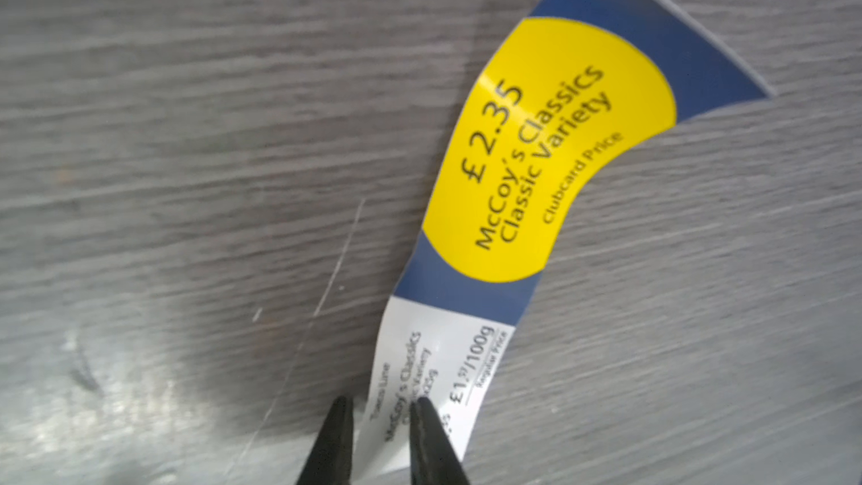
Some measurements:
Up-down offset from the TCP line to the yellow paper label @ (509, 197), per the wrist camera in meters?
up: 0.048
Give the horizontal offset in the image from the fingertips to the yellow paper label. In meters, please.
right: 0.027
Estimate the camera's range to the yellow paper label. In meters, please.
0.088
